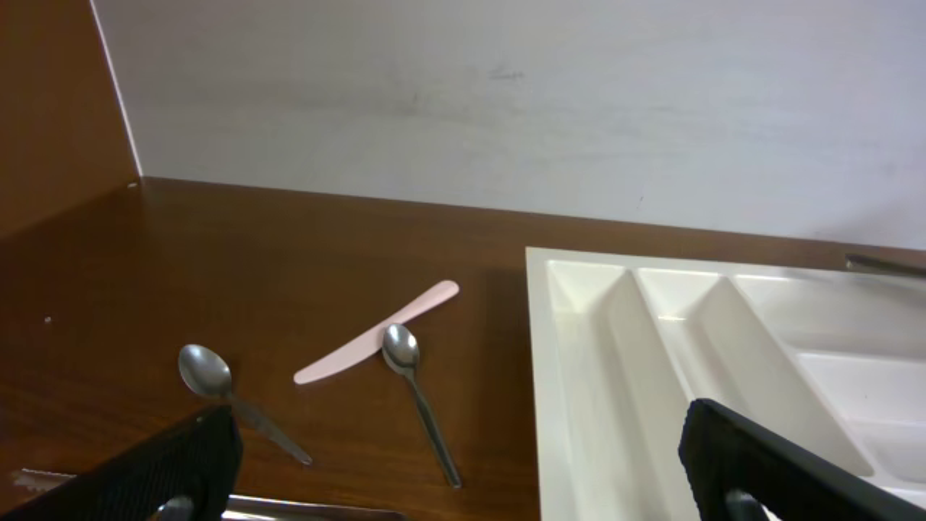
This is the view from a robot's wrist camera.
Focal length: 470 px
Only counting the approach direction, the large white plastic cutlery tray seen at <689, 340> is forward of the fingertip plane by 26.0 centimeters.
The spoon seen at <204, 368> is located 28.9 centimeters from the end effector's fingertips.
The TCP must translate sideways to align with the pink knife seen at <355, 352>, by 8.5 centimeters left.
